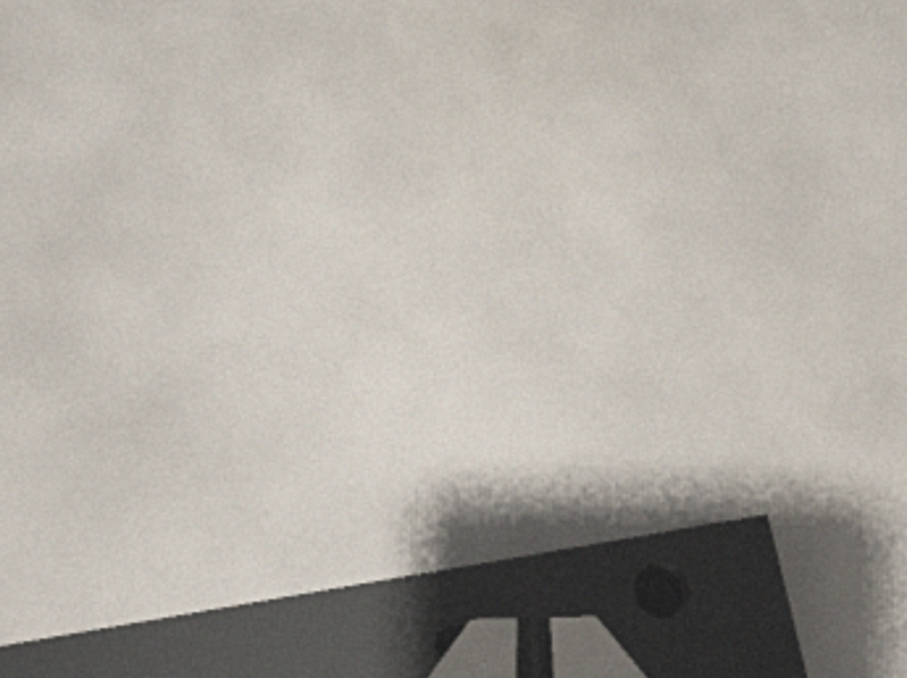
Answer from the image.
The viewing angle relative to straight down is 20 degrees.
